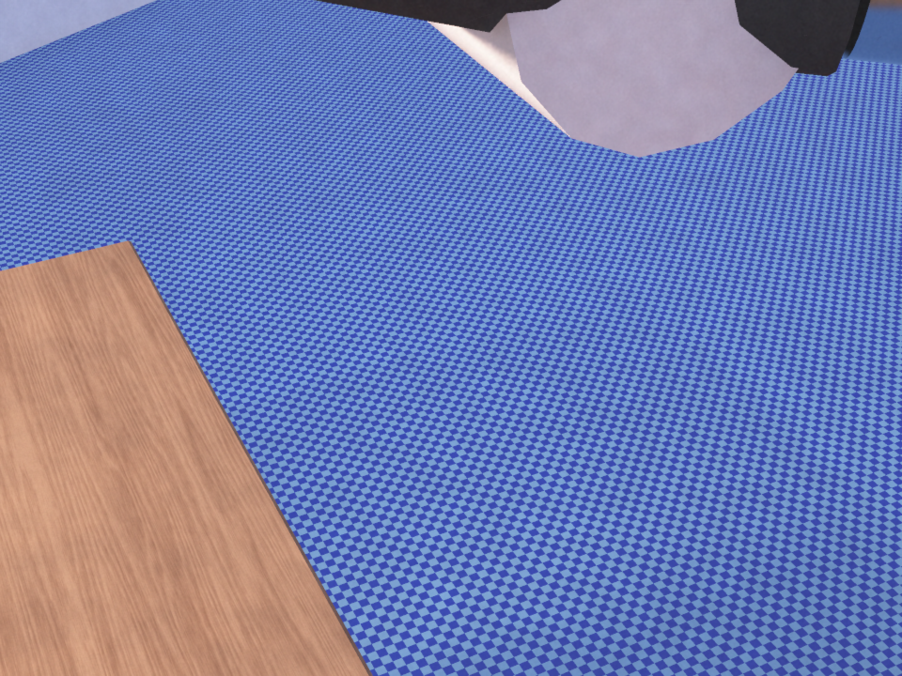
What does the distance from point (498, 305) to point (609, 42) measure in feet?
6.92

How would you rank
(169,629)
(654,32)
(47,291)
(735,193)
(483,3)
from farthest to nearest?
(735,193), (47,291), (169,629), (654,32), (483,3)

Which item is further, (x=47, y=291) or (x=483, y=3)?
(x=47, y=291)

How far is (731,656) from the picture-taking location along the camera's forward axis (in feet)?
5.47

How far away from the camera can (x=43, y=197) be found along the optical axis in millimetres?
2785

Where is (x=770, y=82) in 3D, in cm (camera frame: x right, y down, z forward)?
(8.1, -6.5, 30.8)

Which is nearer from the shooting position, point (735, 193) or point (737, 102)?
point (737, 102)

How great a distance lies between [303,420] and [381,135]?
113.0cm

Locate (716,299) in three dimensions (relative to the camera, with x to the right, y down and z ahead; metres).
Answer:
(0.523, -0.077, 2.400)

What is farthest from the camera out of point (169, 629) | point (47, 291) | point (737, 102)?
point (47, 291)

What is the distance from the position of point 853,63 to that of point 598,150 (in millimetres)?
919

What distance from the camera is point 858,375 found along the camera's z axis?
7.181 feet

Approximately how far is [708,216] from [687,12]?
8.027 feet

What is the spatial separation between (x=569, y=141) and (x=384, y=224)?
594 millimetres

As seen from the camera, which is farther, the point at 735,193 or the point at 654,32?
the point at 735,193

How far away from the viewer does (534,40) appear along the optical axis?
0.27 metres

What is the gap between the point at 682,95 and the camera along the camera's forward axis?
299 millimetres

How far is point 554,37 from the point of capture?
275 mm

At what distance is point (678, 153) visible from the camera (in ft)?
9.60

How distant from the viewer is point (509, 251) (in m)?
2.56

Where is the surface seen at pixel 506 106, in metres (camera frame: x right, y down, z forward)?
(0.145, -0.601, 3.161)

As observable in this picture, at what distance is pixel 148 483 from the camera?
56.6 cm

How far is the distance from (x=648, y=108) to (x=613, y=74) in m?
0.01
